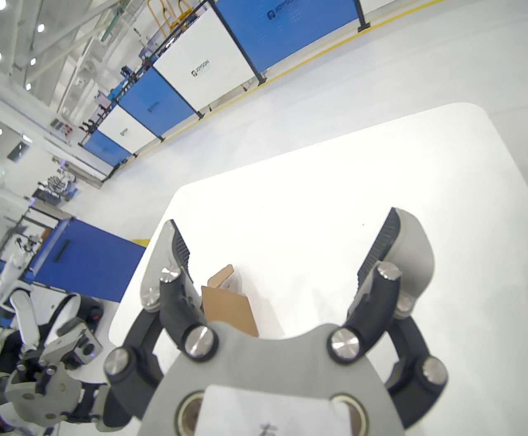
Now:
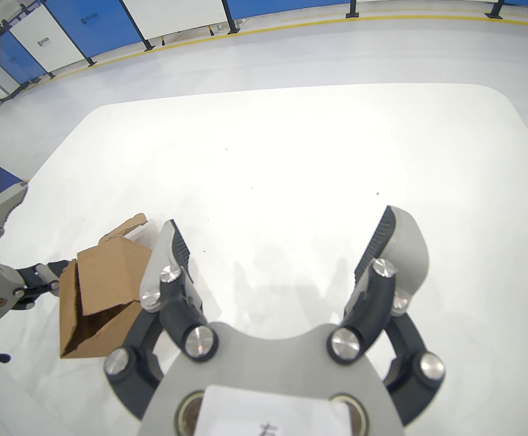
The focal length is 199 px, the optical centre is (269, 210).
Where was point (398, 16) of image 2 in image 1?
[414, 11]
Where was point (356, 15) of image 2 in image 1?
[367, 25]
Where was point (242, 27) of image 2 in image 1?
[268, 76]
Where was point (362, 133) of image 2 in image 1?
[350, 179]
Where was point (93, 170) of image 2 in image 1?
[184, 234]
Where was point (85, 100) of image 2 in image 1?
[163, 170]
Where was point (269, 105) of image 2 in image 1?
[285, 168]
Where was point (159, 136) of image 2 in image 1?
[219, 204]
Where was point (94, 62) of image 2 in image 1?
[164, 139]
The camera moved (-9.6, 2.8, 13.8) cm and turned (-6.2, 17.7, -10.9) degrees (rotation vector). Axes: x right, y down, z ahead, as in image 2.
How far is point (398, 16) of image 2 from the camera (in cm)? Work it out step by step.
In image 1: (414, 11)
Lens distortion: too large to triangulate
Estimated depth ≈ 196.6 cm
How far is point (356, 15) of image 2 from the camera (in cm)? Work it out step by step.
In image 1: (367, 25)
Lens distortion: too large to triangulate
Estimated depth ≈ 213.0 cm
